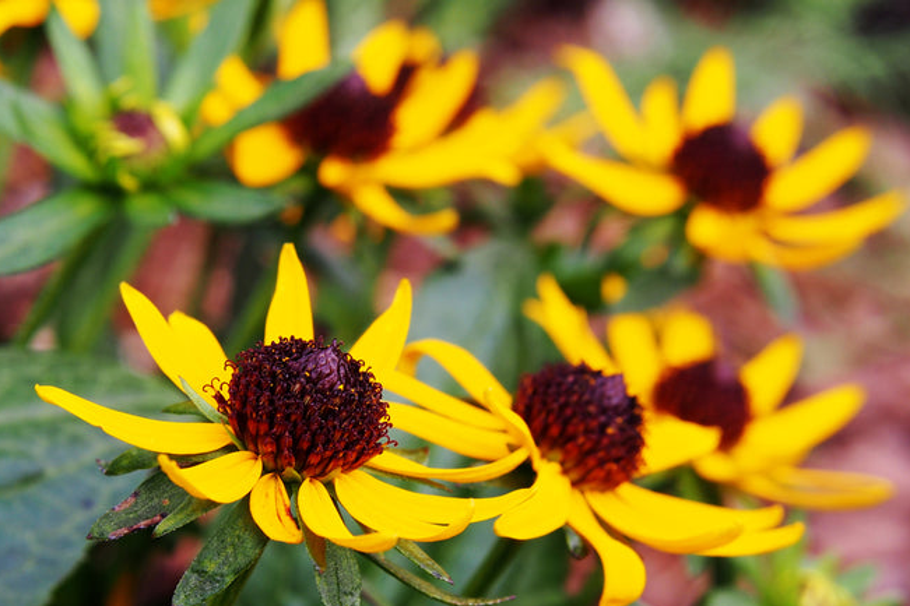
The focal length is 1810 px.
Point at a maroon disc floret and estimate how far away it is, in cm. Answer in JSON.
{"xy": [305, 407], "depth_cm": 17.2}
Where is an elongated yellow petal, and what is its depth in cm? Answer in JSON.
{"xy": [140, 426], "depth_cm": 17.0}
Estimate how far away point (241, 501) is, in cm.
17.1
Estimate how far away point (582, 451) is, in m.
0.194
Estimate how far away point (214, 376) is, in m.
0.184
